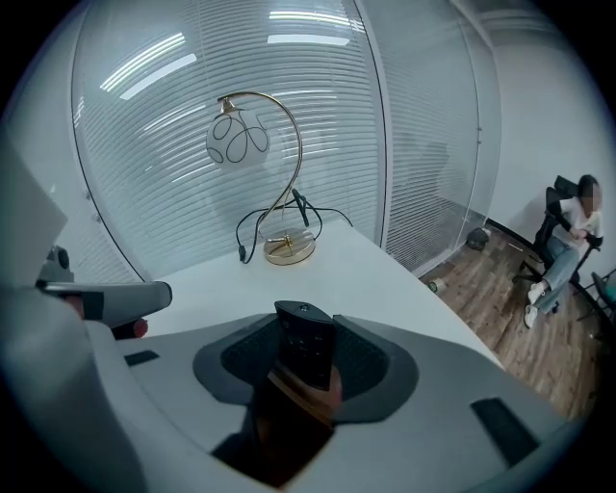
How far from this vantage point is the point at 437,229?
818 mm

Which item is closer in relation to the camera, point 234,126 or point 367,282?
point 234,126

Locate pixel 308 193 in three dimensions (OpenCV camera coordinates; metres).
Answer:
(0.003, -0.174, 0.472)

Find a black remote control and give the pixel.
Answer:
(306, 351)

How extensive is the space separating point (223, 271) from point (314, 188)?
39.3cm

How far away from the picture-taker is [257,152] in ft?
0.793

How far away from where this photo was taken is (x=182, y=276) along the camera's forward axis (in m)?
0.412

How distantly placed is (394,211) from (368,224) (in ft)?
0.491

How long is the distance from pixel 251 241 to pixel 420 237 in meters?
0.954

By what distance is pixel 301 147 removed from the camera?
293mm

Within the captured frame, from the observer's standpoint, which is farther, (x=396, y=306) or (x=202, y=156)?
(x=202, y=156)

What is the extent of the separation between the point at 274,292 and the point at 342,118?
1.796 ft

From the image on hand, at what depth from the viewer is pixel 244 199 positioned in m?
0.421

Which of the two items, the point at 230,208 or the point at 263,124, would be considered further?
the point at 230,208

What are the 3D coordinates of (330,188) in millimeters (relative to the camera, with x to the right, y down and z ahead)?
(81, -198, 487)

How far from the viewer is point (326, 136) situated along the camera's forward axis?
1.295 ft

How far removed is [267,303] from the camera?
29.4 centimetres

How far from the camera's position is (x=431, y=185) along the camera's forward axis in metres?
0.604
